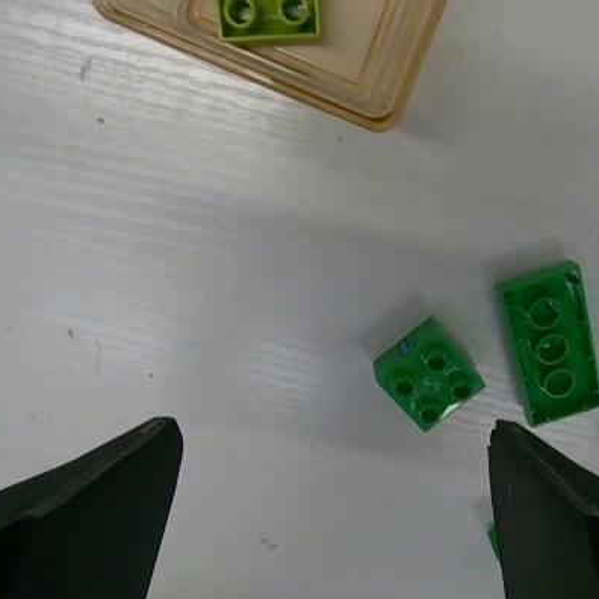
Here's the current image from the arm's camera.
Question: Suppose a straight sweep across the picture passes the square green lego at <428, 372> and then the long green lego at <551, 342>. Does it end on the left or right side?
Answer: right

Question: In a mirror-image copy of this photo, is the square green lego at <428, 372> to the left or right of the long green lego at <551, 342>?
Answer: right

